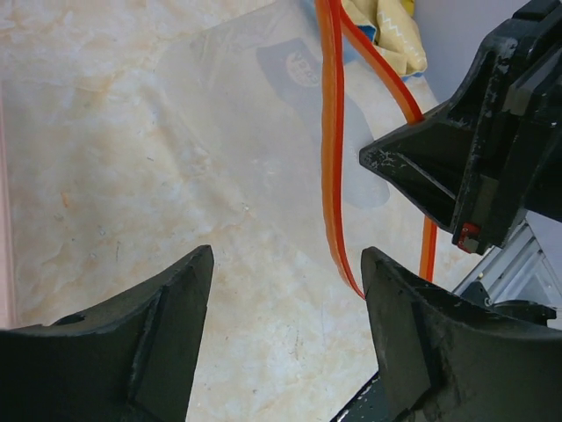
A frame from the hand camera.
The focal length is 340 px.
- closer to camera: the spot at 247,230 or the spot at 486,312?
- the spot at 486,312
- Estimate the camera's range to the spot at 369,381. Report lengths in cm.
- approximately 42.9 centimeters
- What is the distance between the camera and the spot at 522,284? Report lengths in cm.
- approximately 61.3 centimeters
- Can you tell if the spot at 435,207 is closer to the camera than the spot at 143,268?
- yes
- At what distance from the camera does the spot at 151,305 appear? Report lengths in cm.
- approximately 8.6 centimeters
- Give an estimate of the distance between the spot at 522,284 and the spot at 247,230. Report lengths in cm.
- approximately 53.0 centimeters
